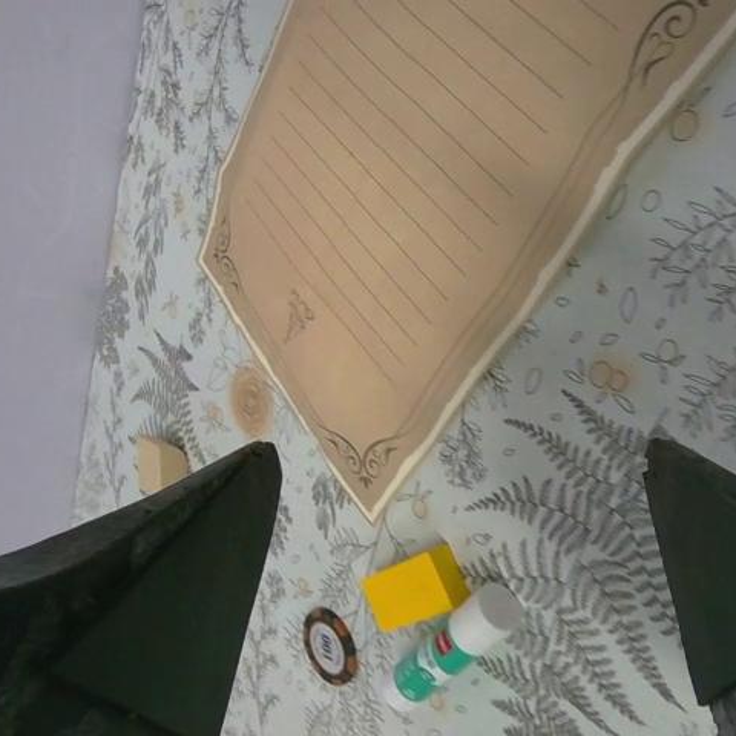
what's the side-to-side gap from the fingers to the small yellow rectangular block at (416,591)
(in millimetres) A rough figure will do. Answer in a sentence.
Relative to the jaws, the side-to-side position of the small yellow rectangular block at (416,591) is 19 millimeters to the left.

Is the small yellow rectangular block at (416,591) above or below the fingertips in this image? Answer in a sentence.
The small yellow rectangular block at (416,591) appears below the fingertips in the image.

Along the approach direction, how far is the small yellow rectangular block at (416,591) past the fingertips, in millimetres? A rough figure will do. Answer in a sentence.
The axial distance from the jaws to the small yellow rectangular block at (416,591) is 24 millimeters.

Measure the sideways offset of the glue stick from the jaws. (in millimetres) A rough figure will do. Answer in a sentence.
The sideways correction needed to align the end effector with the glue stick is 8 millimeters to the right.

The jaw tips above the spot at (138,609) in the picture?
Yes.

